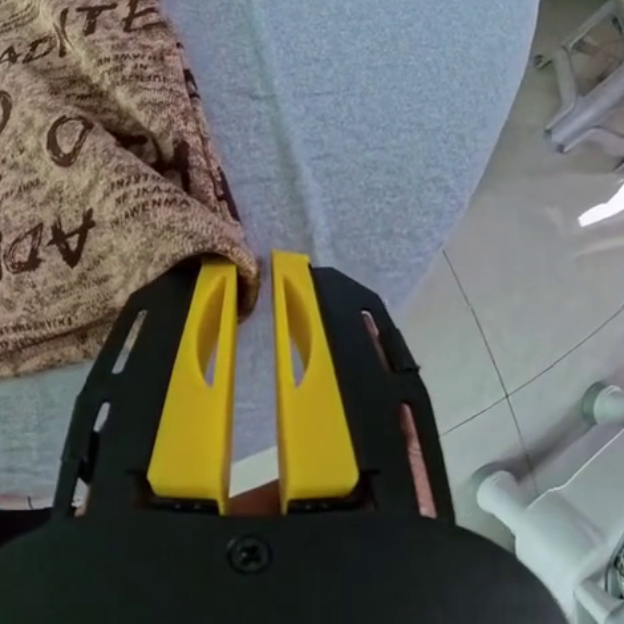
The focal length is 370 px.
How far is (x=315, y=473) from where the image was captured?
6.6cm

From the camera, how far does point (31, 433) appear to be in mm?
193

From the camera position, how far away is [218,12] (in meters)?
0.204

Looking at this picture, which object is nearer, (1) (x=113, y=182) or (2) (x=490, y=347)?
(1) (x=113, y=182)

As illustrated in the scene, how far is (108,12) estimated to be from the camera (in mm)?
178

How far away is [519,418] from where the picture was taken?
1067 millimetres

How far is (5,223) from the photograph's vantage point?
7.33 inches

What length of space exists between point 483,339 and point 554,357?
0.298 meters

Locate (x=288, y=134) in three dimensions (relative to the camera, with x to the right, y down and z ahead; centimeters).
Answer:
(-1.2, -10.6, 20.5)

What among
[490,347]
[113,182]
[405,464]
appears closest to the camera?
[405,464]

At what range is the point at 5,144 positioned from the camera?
0.188 m

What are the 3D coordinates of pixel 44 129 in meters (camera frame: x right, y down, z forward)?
(-0.169, -0.115, 0.177)

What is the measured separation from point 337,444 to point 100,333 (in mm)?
176

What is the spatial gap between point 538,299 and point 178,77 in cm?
120.0

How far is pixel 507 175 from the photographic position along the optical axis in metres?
1.061

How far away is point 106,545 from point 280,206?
0.614ft

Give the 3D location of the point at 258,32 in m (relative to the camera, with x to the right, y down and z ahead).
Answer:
(-0.031, -0.190, 0.205)

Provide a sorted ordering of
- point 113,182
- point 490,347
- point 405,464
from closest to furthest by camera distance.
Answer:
point 405,464 < point 113,182 < point 490,347

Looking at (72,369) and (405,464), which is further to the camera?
(72,369)

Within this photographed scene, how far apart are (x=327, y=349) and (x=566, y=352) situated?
131.8 centimetres

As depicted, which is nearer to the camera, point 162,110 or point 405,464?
point 405,464

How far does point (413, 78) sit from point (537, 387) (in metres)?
1.149

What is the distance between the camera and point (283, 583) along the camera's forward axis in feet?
0.150
